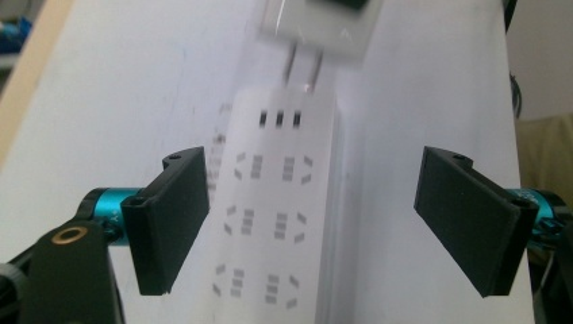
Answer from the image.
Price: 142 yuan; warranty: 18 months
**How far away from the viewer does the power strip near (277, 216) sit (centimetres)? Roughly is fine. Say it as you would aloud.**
Twenty-one centimetres

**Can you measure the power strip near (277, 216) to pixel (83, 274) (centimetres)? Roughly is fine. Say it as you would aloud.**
Sixteen centimetres

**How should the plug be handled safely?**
Hold it by its plastic body and keep clear of the metal prongs.

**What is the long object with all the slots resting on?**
A white surface

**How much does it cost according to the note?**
It costs 142 yuan.

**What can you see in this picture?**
There is a white power strip, a white plug with metal prongs, a white surface and two black gripper fingers.

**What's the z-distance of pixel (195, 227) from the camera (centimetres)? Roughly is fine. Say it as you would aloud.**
Ten centimetres

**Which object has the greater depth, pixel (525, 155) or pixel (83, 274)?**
Pixel (525, 155)

